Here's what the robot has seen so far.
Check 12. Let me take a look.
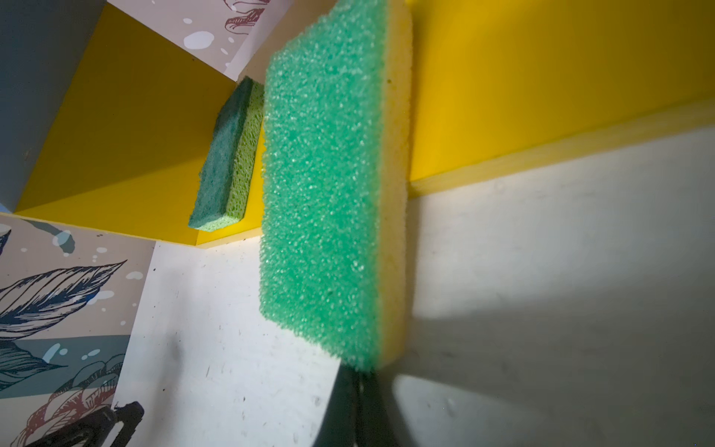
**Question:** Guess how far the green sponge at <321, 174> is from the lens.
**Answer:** 9 cm

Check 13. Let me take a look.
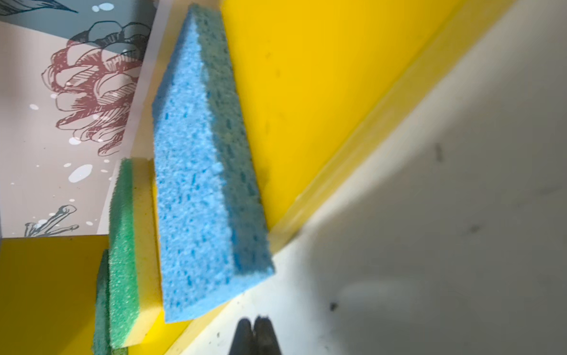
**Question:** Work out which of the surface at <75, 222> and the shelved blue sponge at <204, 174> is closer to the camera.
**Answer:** The shelved blue sponge at <204, 174>

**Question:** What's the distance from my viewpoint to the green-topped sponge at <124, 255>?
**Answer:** 22 cm

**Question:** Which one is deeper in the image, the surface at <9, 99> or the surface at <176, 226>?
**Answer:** The surface at <9, 99>

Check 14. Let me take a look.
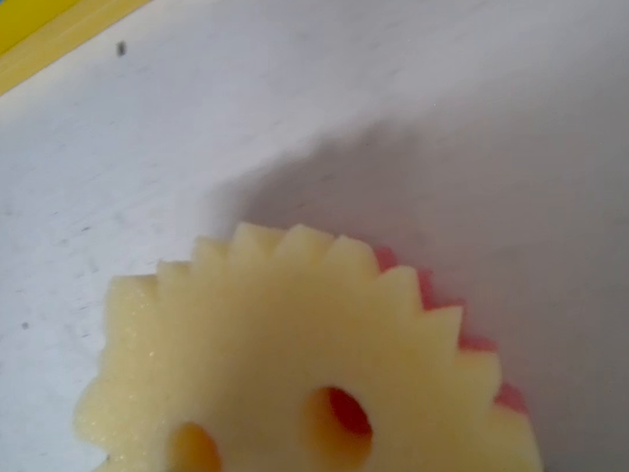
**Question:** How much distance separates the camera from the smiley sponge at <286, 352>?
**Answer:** 8 cm

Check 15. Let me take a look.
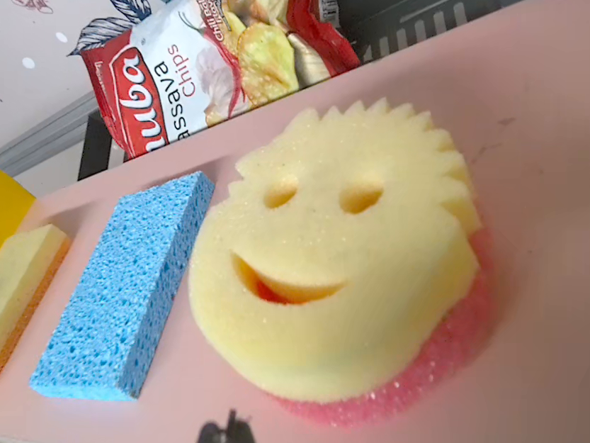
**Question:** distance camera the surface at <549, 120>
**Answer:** 19 cm

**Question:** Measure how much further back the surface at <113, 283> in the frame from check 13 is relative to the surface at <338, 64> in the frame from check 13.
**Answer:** 16 cm

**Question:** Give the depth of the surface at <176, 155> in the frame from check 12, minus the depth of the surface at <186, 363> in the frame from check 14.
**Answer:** 18 cm

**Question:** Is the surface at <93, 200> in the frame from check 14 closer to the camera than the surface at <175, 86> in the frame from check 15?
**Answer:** Yes

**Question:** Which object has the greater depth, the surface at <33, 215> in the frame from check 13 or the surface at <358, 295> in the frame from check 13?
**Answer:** The surface at <33, 215> in the frame from check 13

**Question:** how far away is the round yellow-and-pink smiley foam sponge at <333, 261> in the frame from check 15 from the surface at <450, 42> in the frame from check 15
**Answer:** 15 cm

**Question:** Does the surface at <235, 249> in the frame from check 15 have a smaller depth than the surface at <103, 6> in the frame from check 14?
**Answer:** No

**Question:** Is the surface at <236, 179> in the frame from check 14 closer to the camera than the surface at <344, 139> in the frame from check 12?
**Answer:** No

